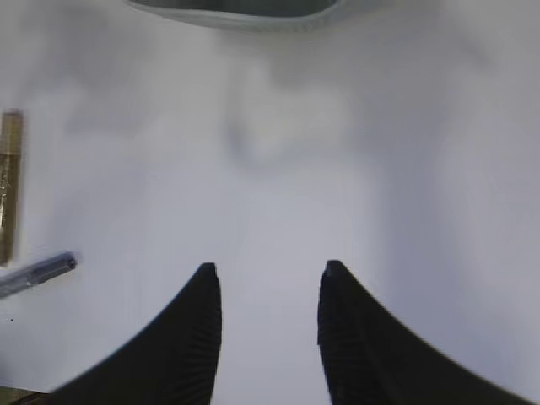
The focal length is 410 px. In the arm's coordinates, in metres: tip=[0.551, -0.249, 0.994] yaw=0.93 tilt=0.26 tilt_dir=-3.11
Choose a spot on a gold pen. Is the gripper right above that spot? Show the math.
Gold pen: pixel (10, 186)
Spot straight below the gripper: (305, 163)
Offset right in the image: about -0.242 m
Offset up in the image: about -0.026 m
Image right, in the arm's axes = (cos(yaw), sin(yaw)) = (cos(0.93), sin(0.93)) = (0.598, 0.802)
Image up, in the arm's axes = (-sin(yaw), cos(yaw)) = (-0.802, 0.598)
Move = offset right * image right + offset up * image up = -0.242 * (0.598, 0.802) + (-0.026) * (-0.802, 0.598) = (-0.124, -0.210) m
New position = tip + move = (0.551, -0.249) + (-0.124, -0.210) = (0.427, -0.459) m
Length of the move = sqrt((-0.124)^2 + (-0.210)^2) = 0.244 m
Lined up (within 0.02 m)? 0.244 >= 0.02, so no
